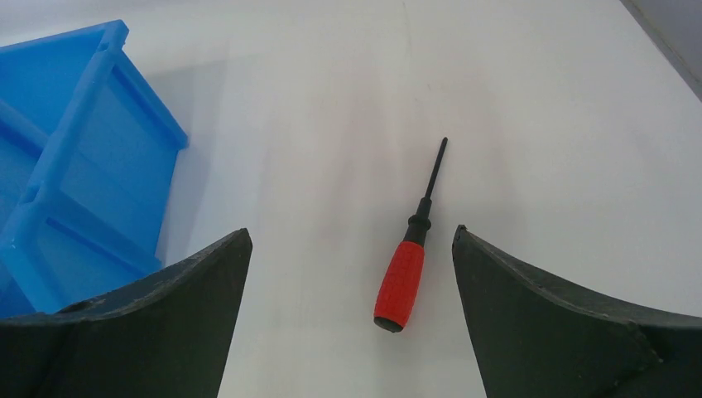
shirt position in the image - not in frame
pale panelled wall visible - false
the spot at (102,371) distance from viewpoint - 6.3 cm
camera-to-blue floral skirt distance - can't see any blue floral skirt
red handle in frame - true
